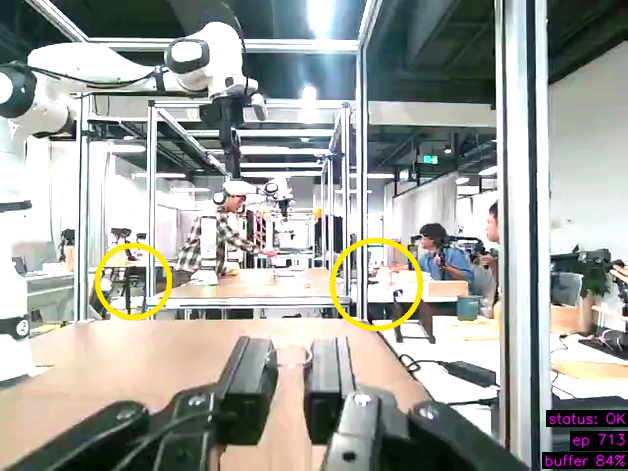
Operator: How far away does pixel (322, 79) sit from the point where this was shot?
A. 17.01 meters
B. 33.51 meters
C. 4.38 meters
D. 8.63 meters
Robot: C
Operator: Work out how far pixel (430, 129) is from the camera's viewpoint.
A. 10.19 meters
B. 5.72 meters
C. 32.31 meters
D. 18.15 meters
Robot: B
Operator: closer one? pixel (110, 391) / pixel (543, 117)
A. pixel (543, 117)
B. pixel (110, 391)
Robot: A
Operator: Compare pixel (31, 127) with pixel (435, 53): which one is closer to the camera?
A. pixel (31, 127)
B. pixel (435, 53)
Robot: A
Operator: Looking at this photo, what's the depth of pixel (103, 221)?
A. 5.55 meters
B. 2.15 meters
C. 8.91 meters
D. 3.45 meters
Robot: A
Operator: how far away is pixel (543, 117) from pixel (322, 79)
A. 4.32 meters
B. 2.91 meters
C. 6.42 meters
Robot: A
